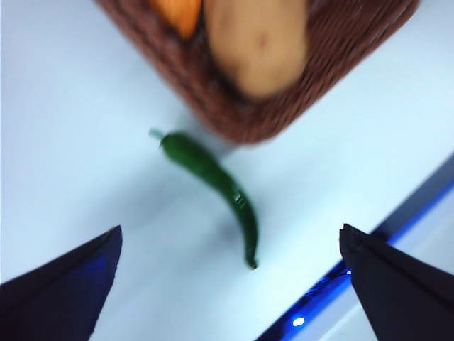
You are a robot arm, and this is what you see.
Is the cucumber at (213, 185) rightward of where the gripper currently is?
no
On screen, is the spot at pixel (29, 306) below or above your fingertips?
In the picture, the spot at pixel (29, 306) is below the fingertips.
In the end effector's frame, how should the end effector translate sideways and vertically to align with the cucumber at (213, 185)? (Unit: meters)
Move the gripper 0.019 meters to the left and 0.052 meters down.
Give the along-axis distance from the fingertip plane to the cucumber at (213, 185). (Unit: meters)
0.177 meters in the pointing direction.
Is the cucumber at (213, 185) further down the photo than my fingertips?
No.
